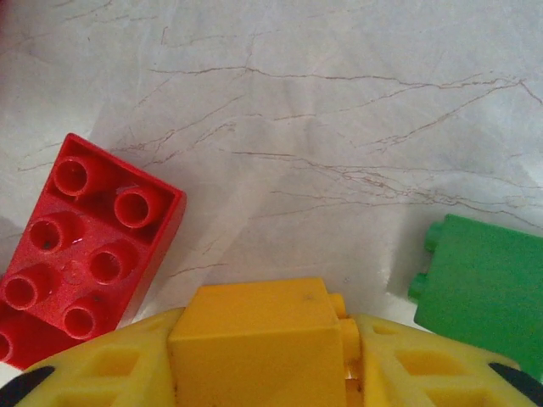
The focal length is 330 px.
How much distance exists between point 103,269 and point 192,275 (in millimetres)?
26

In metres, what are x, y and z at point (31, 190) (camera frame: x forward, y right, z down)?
(0.101, -0.072, -0.004)

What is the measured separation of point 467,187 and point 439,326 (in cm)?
4.1

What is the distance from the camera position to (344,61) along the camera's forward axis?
0.09m

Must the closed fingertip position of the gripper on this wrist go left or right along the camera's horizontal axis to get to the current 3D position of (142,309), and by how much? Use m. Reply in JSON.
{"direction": "left", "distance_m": 0.040}

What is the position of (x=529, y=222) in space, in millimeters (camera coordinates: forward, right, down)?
(98, 79, 5)

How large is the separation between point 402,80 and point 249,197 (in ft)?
0.18

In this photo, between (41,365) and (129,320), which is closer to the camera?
(41,365)

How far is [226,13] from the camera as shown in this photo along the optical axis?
0.09 m

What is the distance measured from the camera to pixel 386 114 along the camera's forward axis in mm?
96

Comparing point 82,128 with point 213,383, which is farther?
point 82,128

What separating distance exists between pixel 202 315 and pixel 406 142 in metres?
0.07

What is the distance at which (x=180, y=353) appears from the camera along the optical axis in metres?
0.07

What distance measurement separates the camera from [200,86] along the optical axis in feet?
0.32

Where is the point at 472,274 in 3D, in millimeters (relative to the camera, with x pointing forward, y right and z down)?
(83, 52, 18)

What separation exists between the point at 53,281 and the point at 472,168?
12.3 centimetres

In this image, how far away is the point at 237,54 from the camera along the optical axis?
0.310ft

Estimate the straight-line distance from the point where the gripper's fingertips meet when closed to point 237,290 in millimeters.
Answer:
15

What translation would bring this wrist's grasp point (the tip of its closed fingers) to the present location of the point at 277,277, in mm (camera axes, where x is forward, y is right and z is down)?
(10, 3, -13)

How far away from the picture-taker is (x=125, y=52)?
9.5 cm

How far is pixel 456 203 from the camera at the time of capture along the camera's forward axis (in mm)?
98

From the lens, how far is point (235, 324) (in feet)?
0.25

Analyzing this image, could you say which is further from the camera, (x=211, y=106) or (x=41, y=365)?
(x=211, y=106)

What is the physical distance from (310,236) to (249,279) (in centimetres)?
2.3
